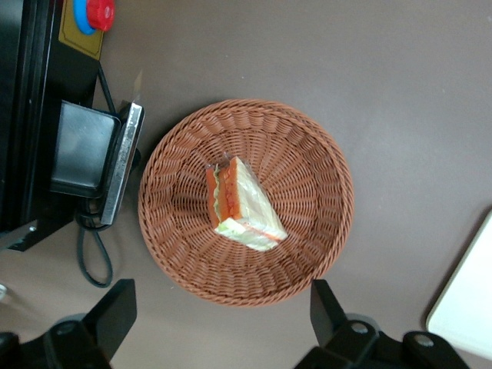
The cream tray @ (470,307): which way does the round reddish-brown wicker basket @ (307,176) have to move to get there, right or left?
right
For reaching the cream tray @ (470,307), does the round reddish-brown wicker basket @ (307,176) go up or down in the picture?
down
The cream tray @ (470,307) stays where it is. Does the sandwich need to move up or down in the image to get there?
down
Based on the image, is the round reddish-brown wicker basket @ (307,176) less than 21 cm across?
No.
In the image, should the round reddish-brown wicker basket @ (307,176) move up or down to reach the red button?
up
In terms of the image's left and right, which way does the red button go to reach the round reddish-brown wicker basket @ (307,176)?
right
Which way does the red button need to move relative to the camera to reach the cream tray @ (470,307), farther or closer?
farther
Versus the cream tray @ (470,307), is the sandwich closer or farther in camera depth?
closer
